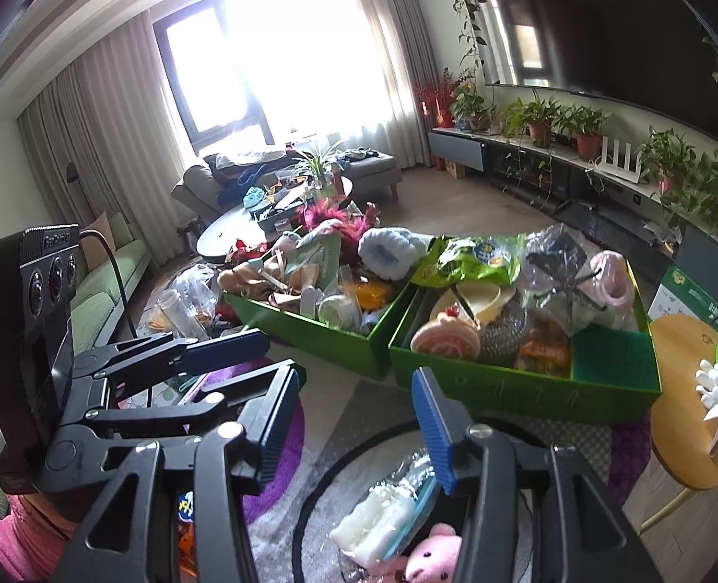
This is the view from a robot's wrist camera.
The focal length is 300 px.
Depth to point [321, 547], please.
18.4 cm.
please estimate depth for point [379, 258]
35.0 cm.
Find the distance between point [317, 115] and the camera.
220.5 cm.
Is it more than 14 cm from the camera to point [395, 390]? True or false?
True.
